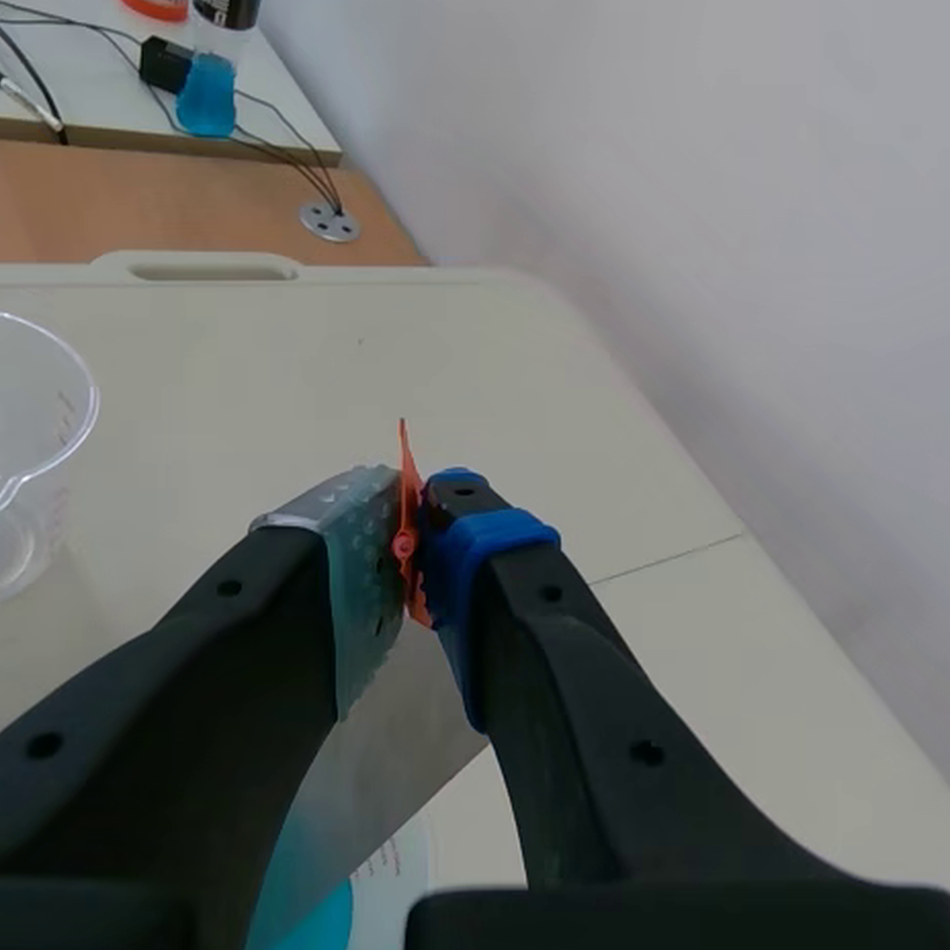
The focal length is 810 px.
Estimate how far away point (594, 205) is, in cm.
77.5
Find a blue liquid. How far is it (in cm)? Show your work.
Location: (207, 115)
Edges: (179, 95), (232, 95)
Size in the image = 232 - 179 = 53 px
Actual size: about 6.2 cm
Depth = focal length * actual size / size in the image = 810 * 6.2 / 53 = 94.8 cm
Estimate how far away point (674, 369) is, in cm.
73.6
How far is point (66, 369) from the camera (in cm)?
29.7
